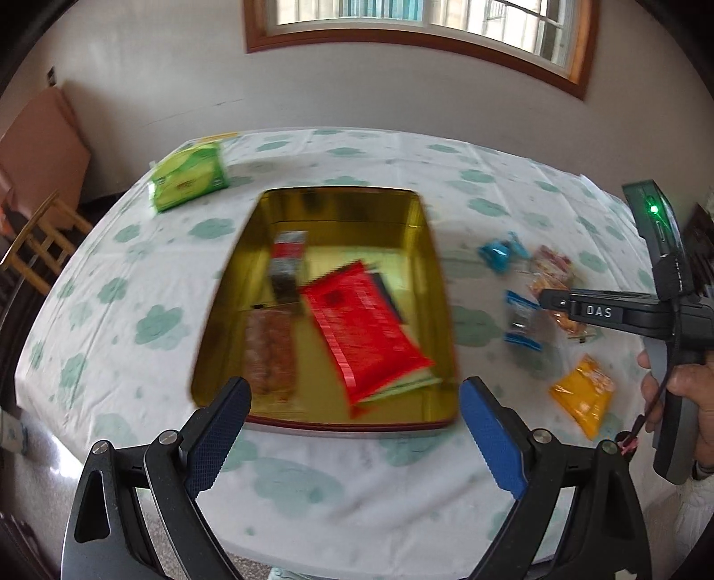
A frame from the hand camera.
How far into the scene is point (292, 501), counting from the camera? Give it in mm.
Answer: 152 mm.
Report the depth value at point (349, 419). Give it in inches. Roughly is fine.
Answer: Point (349, 419) sits about 7 in away.
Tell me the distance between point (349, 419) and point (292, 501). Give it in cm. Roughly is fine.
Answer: Looks like 8 cm.
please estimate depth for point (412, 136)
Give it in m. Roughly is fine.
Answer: I'd say 0.51 m.
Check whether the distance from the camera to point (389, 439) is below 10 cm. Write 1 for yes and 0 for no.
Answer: 0
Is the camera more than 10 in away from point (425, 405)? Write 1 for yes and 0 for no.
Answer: 0
